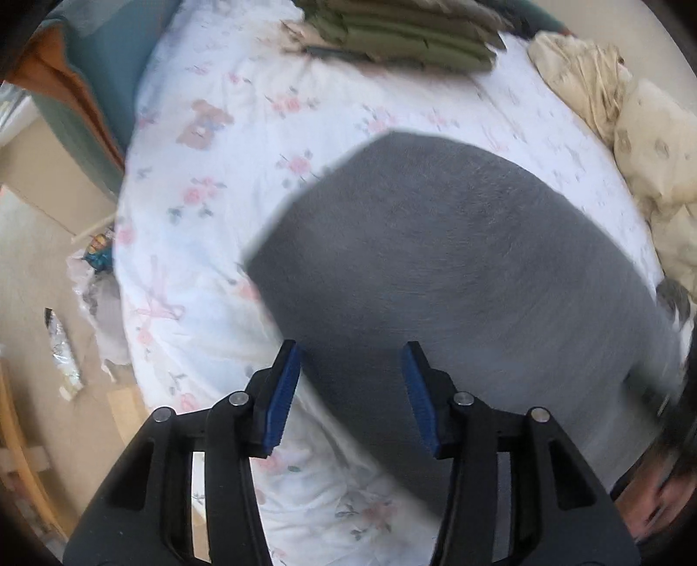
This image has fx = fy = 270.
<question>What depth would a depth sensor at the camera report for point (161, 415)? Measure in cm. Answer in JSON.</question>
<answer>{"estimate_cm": 6.1}</answer>
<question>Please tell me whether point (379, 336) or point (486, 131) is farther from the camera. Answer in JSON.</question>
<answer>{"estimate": "point (486, 131)"}</answer>
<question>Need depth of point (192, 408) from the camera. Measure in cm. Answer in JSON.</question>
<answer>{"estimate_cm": 14.0}</answer>
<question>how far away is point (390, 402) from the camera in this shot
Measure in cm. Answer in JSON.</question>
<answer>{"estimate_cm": 14.3}</answer>
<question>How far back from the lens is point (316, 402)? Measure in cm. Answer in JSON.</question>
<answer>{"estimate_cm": 15.6}</answer>
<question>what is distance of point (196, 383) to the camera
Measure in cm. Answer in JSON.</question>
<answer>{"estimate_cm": 14.5}</answer>
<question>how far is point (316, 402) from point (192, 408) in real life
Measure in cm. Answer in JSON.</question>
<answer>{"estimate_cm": 8.5}</answer>
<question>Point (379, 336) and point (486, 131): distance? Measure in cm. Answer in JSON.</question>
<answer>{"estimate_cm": 31.7}</answer>
